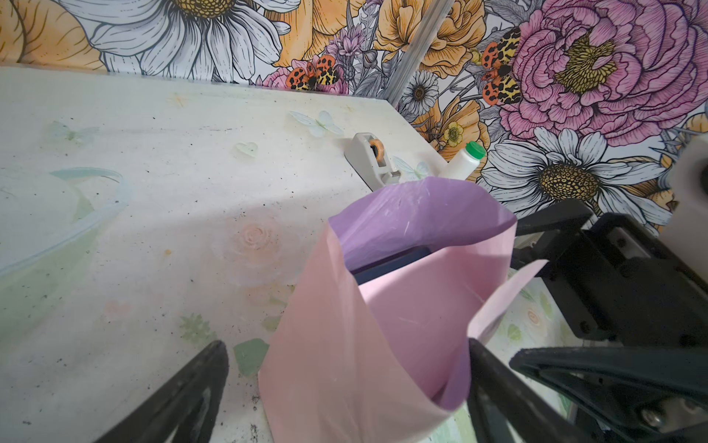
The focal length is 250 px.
How far is point (559, 194) from me, looking through this camera? Answer in a sentence.

The distance between the lens and point (559, 194) is 58.1 cm.

Point (627, 135) vs point (145, 28): is the first one nearer the camera?

No

I'm wondering how far point (145, 28) is from point (559, 194). Answer in a sentence.

The real-world distance between point (559, 194) and point (145, 28) is approximately 86.9 cm.

What's the depth to point (379, 116)? Answer in a sentence.

As far as I can tell, point (379, 116) is 68.2 cm from the camera.

Which is nearer to us in this shot, point (292, 200) or point (393, 153)? Answer in a sentence.

Point (292, 200) and point (393, 153) differ in depth, and the closer of them is point (292, 200).

What depth does the camera see point (213, 50) at? Answer in a sentence.

The camera's distance to point (213, 50) comes out to 46.3 cm.

Estimate the real-world distance between point (213, 50) and point (393, 153). Answer in a sentence.

Taking depth into account, point (213, 50) and point (393, 153) are 40.8 cm apart.

